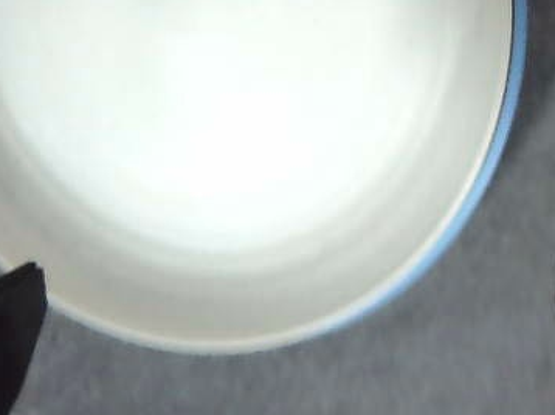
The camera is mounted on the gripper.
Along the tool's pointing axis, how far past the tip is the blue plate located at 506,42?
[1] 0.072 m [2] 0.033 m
[1]
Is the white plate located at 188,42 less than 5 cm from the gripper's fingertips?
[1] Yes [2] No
[2]
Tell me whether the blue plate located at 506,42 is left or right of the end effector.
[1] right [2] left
[1]
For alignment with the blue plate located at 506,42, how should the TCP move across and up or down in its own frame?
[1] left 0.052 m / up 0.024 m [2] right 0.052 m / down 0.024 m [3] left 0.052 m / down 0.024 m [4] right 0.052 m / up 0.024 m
[4]
